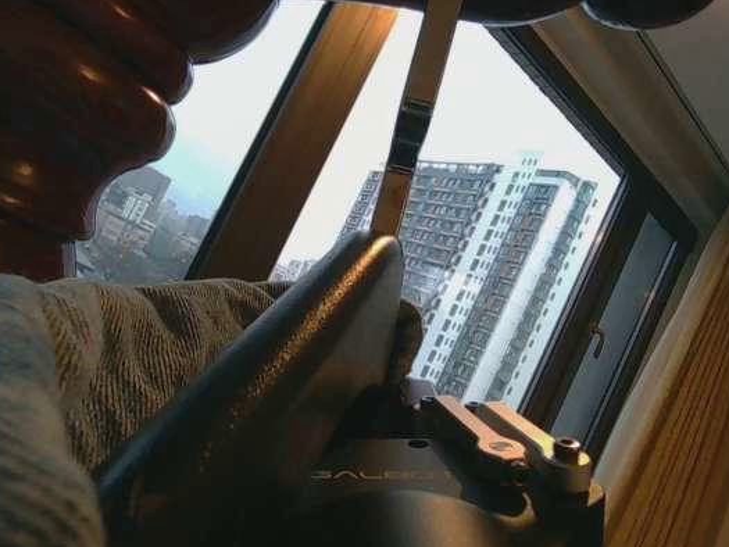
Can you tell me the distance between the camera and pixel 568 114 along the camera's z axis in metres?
1.804

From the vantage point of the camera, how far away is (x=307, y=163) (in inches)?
49.12

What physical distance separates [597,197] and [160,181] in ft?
5.057

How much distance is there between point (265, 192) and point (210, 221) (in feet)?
0.458

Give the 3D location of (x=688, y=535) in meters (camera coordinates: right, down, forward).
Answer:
(1.195, 0.971, 2.081)

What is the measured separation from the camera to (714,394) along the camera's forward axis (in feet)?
6.741

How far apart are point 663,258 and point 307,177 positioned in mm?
1736

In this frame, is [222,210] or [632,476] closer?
[222,210]

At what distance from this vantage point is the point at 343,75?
1247mm

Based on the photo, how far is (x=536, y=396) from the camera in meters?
2.027

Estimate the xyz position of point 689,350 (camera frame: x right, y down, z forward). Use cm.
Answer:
(114.5, 27.2, 198.1)

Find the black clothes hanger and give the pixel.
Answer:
(277, 375)

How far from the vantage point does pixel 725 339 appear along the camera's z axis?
6.723 ft

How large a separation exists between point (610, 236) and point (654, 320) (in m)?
0.507

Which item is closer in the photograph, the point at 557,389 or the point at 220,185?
the point at 220,185

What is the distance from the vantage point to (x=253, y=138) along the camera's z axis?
3.971 feet

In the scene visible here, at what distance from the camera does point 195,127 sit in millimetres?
1135

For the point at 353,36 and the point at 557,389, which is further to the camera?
the point at 557,389
